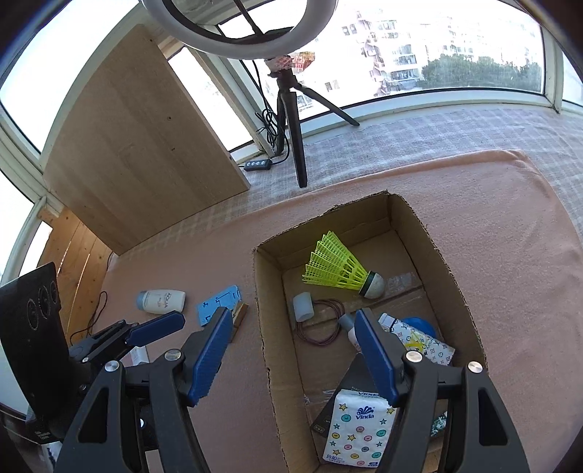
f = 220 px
Compare the depth of the surface at (323, 249) and the white AQUA bottle @ (160, 301); which is closer to the camera? Use a full sentence.
=> In the comparison between the surface at (323, 249) and the white AQUA bottle @ (160, 301), the closer to the camera is the surface at (323, 249).
camera to the open cardboard box @ (435, 278) distance pls
Use cm. Use a full sentence.
=> The estimated depth of the open cardboard box @ (435, 278) from the camera is 17 cm.
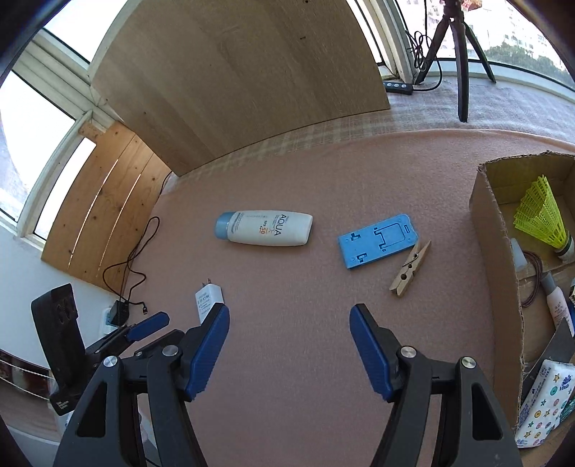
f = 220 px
Compare the depth of the blue plastic phone stand @ (377, 241) and the surface at (395, 117); which is closer to the camera? Use a full sentence.
=> In the comparison between the blue plastic phone stand @ (377, 241) and the surface at (395, 117), the closer to the camera is the blue plastic phone stand @ (377, 241).
camera to the wooden clothespin @ (409, 269) distance pls
Use cm. Use a full sentence.
=> The estimated depth of the wooden clothespin @ (409, 269) from the camera is 17 cm.
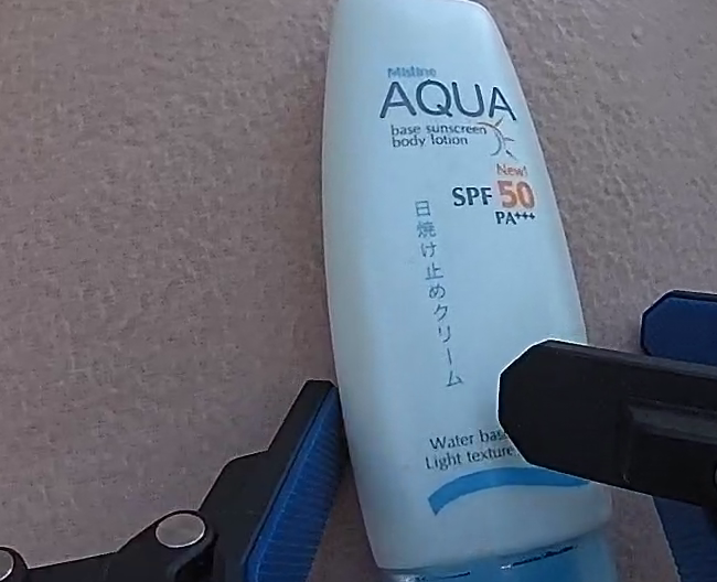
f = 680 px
Compare the depth of the white sunscreen tube @ (449, 263) and the pink cloth @ (52, 20); which is closer to the camera? Use a full sentence.
=> In the comparison between the white sunscreen tube @ (449, 263) and the pink cloth @ (52, 20), the closer to the camera is the white sunscreen tube.
camera to the surface at (388, 83) distance pls
Use cm. Use a full sentence.
=> The estimated depth of the surface at (388, 83) from the camera is 13 cm.
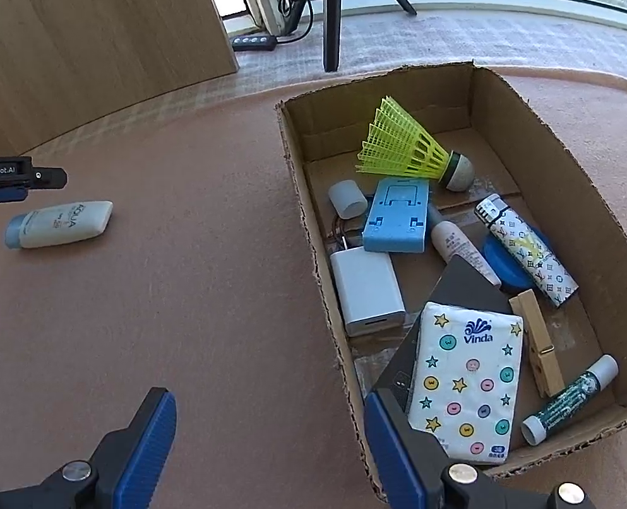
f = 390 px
Compare the depth of the surface at (393, 444) and the tissue pack @ (470, 378); which is closer to the camera? Use a full sentence.
=> In the comparison between the surface at (393, 444) and the tissue pack @ (470, 378), the closer to the camera is the surface at (393, 444).
camera to the blue stand @ (396, 213) distance pls
Use cm. Use a full sentence.
=> The estimated depth of the blue stand @ (396, 213) from the camera is 24 cm.
